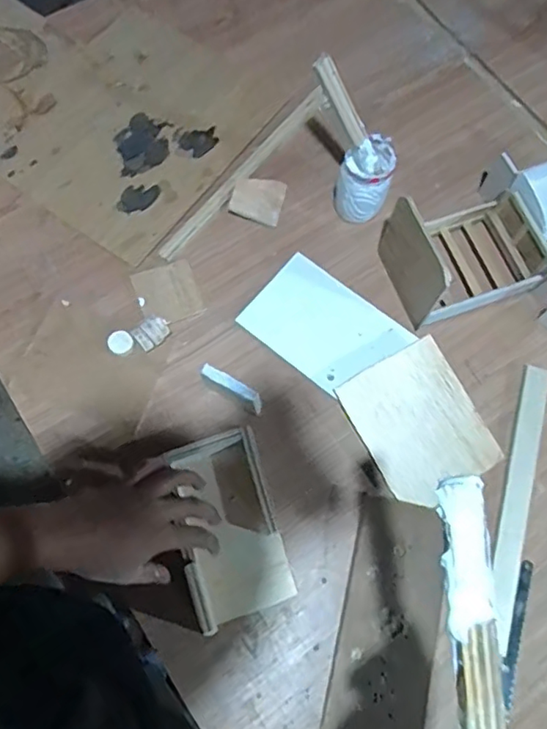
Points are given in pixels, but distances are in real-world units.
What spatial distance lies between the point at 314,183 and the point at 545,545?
1.694 feet

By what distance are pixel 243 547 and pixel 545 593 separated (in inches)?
12.72

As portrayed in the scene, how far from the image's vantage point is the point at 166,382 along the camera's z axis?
66.6cm

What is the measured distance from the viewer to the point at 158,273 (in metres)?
0.701

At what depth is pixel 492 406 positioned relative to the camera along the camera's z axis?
0.665 m

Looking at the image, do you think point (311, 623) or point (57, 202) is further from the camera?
point (57, 202)

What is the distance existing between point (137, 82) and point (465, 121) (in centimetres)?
46.1

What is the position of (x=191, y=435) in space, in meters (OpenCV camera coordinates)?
(-0.094, 0.080, 0.653)

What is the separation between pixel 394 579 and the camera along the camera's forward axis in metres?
0.586

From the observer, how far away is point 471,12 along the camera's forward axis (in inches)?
34.45

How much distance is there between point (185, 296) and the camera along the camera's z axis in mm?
697

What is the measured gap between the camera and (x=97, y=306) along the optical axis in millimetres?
686

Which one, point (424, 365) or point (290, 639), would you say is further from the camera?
point (424, 365)

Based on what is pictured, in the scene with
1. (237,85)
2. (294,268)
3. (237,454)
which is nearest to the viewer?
(237,454)

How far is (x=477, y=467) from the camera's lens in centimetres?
63.9

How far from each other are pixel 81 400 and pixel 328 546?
31.9 centimetres

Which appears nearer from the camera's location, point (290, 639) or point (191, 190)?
point (290, 639)

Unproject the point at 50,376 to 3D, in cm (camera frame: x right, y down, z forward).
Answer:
(-25.4, 1.4, 65.5)

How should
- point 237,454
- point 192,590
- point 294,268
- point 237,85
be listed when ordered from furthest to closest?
point 237,85 > point 294,268 > point 237,454 > point 192,590

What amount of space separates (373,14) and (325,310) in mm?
502

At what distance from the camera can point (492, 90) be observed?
83.0 centimetres

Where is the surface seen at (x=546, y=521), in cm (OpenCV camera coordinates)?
(29.9, 17.2, 63.0)

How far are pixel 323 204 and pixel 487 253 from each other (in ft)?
0.715
